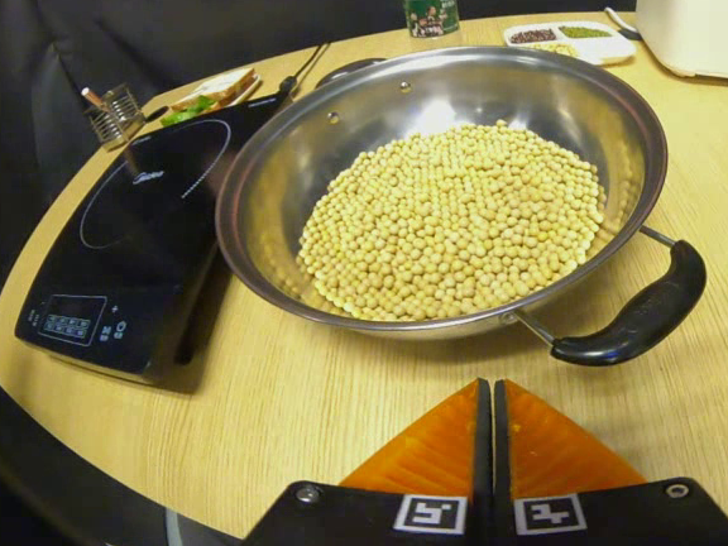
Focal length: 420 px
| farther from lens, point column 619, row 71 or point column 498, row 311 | Point column 619, row 71. |
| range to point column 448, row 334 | 0.153m. |
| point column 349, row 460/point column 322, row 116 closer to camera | Point column 349, row 460. |
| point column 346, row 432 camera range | 0.190m. |
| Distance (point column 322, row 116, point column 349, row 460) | 0.254m. |
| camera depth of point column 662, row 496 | 0.058m. |
